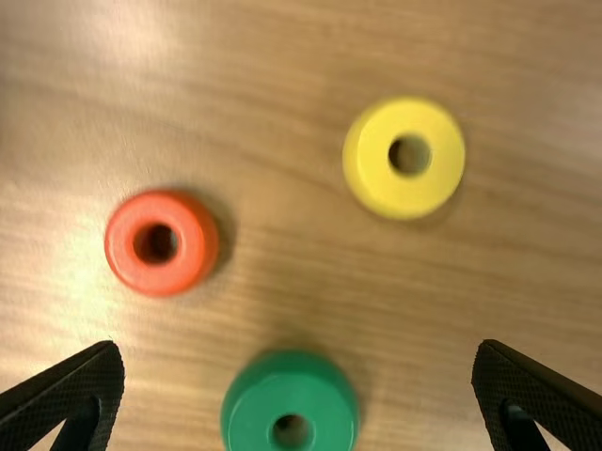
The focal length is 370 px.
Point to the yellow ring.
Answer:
(404, 158)

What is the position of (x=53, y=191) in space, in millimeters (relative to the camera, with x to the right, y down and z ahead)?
(-103, -15, 155)

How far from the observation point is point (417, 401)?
16.7 cm

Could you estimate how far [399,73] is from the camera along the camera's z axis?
0.521 ft

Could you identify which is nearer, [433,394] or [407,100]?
[407,100]

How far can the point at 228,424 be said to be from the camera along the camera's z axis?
144mm

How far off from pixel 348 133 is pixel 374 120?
0.01 meters

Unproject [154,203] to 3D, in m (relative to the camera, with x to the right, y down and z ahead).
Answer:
(-0.053, -0.009, 0.137)

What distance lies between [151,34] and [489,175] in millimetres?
159

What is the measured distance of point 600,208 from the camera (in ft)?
0.55

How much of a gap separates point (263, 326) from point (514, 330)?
0.12 meters

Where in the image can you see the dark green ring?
[290,405]

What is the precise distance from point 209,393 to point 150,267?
2.60 inches

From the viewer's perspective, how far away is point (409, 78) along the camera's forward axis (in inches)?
6.26

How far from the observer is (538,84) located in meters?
0.16

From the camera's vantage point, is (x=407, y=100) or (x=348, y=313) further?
(x=348, y=313)

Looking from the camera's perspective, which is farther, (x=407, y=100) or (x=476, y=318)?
(x=476, y=318)

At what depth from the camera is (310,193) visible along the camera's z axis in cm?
16.0

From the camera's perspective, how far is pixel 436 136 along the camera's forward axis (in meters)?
0.14
